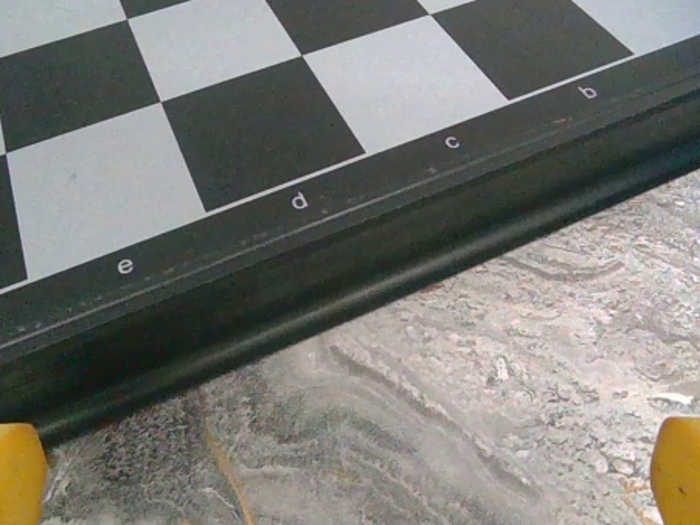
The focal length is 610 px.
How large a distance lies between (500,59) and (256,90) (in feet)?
0.214

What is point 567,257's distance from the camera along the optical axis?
0.572 feet

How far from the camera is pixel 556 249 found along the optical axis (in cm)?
17.6

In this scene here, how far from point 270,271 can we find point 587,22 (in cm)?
11.3

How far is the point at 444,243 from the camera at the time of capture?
16.3cm

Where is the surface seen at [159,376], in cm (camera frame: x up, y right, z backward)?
(-2.8, -4.7, -15.1)

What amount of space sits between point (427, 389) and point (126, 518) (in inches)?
3.02

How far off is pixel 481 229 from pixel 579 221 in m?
0.036

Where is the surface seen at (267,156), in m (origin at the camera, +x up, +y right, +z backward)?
(0.025, -0.020, -0.144)

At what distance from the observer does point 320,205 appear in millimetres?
136

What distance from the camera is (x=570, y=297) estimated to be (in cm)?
16.7

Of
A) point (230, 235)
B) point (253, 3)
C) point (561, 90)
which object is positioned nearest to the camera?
point (230, 235)

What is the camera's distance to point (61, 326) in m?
0.122

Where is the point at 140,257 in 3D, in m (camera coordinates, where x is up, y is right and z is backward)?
(0.001, -0.045, -0.129)

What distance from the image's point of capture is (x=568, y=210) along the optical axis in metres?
0.175

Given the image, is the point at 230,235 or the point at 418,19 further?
the point at 418,19

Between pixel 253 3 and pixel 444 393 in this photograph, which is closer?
pixel 444 393

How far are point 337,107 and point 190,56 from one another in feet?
0.154

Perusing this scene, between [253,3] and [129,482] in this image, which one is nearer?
[129,482]

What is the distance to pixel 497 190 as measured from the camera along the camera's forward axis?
0.500 feet

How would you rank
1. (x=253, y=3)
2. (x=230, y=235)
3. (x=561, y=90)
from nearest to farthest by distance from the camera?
(x=230, y=235), (x=561, y=90), (x=253, y=3)

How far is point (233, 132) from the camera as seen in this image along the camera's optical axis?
0.487ft

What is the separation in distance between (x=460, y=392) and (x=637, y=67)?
0.314ft
